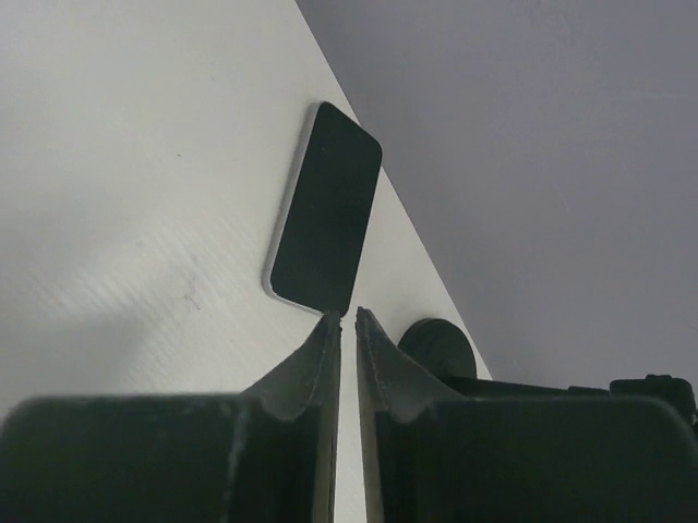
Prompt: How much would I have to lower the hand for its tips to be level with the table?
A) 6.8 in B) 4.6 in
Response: B)

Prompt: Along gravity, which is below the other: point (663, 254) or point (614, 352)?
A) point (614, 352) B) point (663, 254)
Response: A)

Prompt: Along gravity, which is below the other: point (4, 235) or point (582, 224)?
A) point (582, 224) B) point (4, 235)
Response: B)

